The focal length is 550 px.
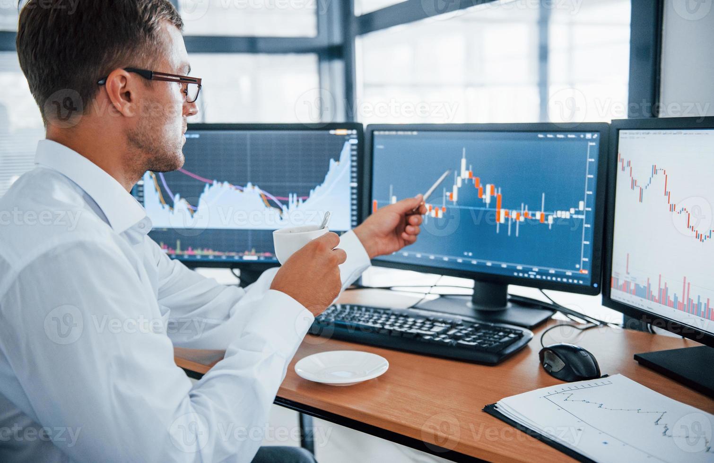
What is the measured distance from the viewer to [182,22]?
1058mm

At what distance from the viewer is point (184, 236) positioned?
1598 millimetres

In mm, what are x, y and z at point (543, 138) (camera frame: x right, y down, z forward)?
(422, -211, 1251)

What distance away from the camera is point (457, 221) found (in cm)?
140

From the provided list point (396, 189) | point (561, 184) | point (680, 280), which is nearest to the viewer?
point (680, 280)

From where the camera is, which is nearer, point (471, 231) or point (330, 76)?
point (471, 231)

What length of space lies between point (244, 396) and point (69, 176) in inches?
17.4

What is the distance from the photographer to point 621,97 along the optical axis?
4.79 ft

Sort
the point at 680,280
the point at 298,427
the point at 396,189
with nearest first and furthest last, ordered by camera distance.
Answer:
1. the point at 680,280
2. the point at 396,189
3. the point at 298,427

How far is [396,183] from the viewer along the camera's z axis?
1489 millimetres

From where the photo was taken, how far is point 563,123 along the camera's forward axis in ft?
4.01

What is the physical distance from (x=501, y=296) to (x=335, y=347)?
18.8 inches

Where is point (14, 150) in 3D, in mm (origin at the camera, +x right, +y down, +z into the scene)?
(-1398, -329, 2254)

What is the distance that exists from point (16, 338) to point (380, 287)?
114 centimetres

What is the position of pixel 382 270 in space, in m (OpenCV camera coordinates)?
(0.11, 0.17, 2.40)

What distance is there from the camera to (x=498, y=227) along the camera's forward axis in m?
1.33

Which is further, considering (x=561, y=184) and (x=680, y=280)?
(x=561, y=184)

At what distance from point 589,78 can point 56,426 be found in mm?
1532

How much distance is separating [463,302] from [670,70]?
75 centimetres

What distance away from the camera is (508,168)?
131 cm

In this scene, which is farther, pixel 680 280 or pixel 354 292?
pixel 354 292

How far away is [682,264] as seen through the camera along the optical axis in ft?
3.32

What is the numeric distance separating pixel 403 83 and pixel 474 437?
5.42 feet
